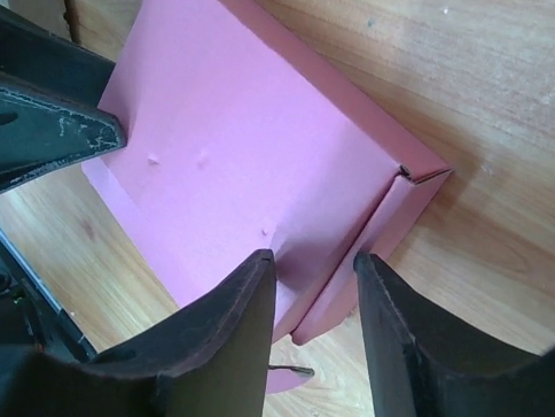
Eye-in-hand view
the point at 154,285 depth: 0.305 metres
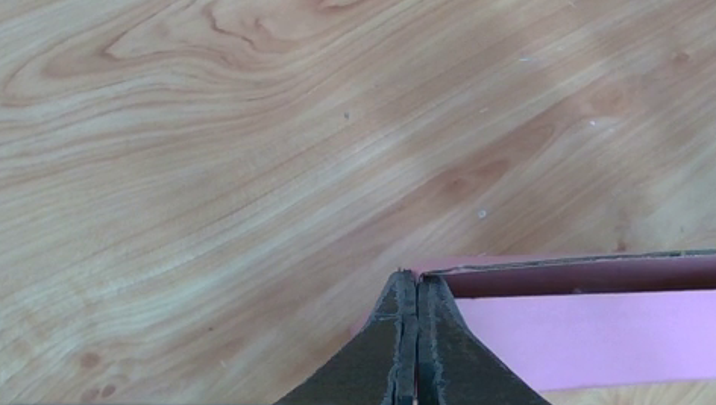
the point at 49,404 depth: 0.209 metres
